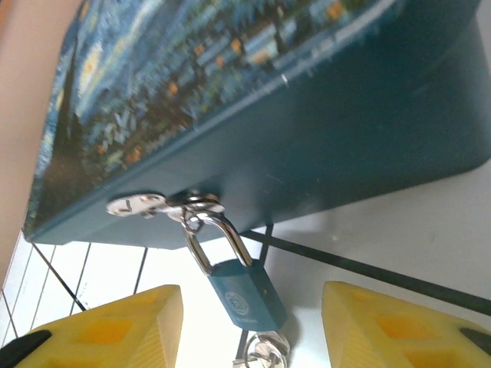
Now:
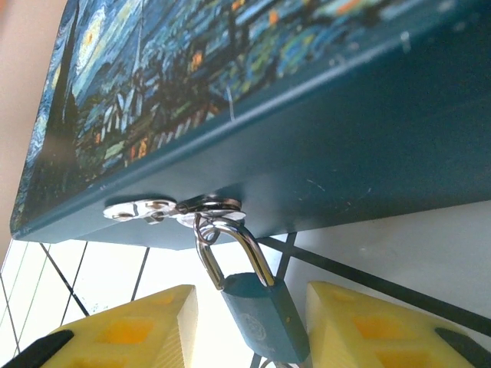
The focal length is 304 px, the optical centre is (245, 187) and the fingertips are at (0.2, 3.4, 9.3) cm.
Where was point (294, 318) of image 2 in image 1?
[270, 291]
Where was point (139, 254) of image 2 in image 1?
[138, 256]
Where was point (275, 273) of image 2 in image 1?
[254, 257]
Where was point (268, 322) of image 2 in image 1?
[249, 296]
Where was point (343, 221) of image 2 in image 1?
[311, 211]
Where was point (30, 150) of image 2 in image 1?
[38, 164]
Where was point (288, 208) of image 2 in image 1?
[261, 201]
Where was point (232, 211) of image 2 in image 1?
[213, 204]
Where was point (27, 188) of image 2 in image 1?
[37, 197]
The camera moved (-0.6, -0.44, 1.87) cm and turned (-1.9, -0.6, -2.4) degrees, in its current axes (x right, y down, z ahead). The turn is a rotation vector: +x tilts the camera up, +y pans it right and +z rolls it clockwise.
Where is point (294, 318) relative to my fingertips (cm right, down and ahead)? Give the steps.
Match in image 1: (270, 291)
Lens distortion: small
Without the rotation = (270, 291) rotated by (1.9, 0.6, 2.4) degrees = (269, 281)
Disparity in y = 281 − 318 = -37 px
Pixels from centre = 281 − 187 = 94 px
Depth = (focal length × move down − pixels from centre × move ahead) / disparity = (304 × (-0.44) − 94 × 1.87) / (-37) = (-133.76 − 175.78) / (-37) = -309.54 / (-37) = 8.4 cm
Right of the camera = (x − centre x) × depth / focal length = (294 − 245) × 8.4 / 304 = 1.4 cm
Down from the camera = (y − centre y) × depth / focal length = (318 − 187) × 8.4 / 304 = 3.6 cm
Offset = (right, down, depth) − fingertips = (1.4, 3.6, 8.4) − (0.2, 3.4, 9.3) = (1.2, 0.2, -0.9) cm
Between the fingers? yes
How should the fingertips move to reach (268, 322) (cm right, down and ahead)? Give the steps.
Match in image 1: (249, 296)
Lens distortion: small
Without the rotation = (249, 296) rotated by (1.9, 0.6, 2.4) degrees = (248, 285)
Disparity in y = 285 − 322 = -37 px
Pixels from centre = 285 − 187 = 98 px
Depth = (focal length × move down − pixels from centre × move ahead) / disparity = (304 × (-0.44) − 98 × 1.87) / (-37) = (-133.76 − 183.26) / (-37) = -317.02 / (-37) = 8.6 cm
Right of the camera = (x − centre x) × depth / focal length = (268 − 245) × 8.6 / 304 = 0.7 cm
Down from the camera = (y − centre y) × depth / focal length = (322 − 187) × 8.6 / 304 = 3.8 cm
Offset = (right, down, depth) − fingertips = (0.7, 3.8, 8.6) − (0.2, 3.4, 9.3) = (0.5, 0.4, -0.7) cm
Between the fingers? yes
